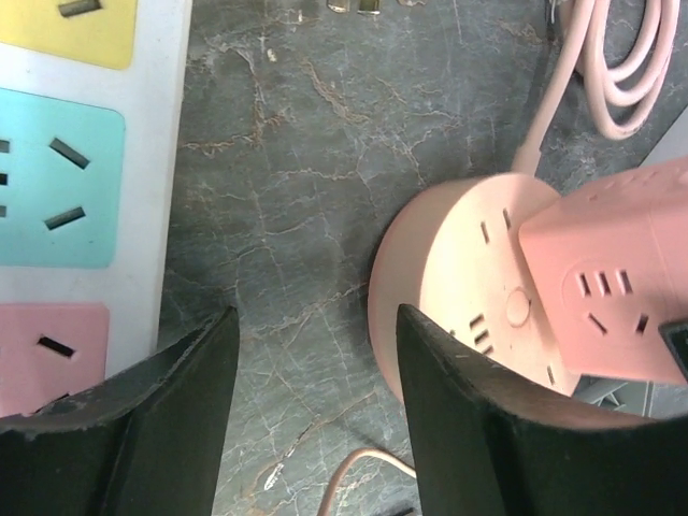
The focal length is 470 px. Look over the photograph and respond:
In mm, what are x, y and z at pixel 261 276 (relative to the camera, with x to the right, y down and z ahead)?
(-28, 6, 154)

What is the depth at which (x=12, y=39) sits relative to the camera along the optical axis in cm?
8.2

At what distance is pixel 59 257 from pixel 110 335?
0.02m

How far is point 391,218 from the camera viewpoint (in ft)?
0.59

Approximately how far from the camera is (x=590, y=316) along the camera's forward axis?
0.16 metres

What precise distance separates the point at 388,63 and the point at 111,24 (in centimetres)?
10.0

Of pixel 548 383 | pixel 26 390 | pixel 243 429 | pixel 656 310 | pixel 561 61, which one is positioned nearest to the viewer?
pixel 26 390

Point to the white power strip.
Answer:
(20, 173)

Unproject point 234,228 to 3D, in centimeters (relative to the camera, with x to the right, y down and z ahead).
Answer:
(-3.5, -0.9, 14.5)

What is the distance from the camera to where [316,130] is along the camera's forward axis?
15.5 cm

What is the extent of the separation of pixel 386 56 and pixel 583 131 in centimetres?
12.9

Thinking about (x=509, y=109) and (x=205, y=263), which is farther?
(x=509, y=109)

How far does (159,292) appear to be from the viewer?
10.8 cm

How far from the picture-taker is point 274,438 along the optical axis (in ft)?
0.56

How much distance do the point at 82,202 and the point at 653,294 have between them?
0.15 meters

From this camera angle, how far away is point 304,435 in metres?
0.18

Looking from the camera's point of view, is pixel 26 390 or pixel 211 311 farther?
pixel 211 311

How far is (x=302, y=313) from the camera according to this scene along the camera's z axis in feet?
0.54
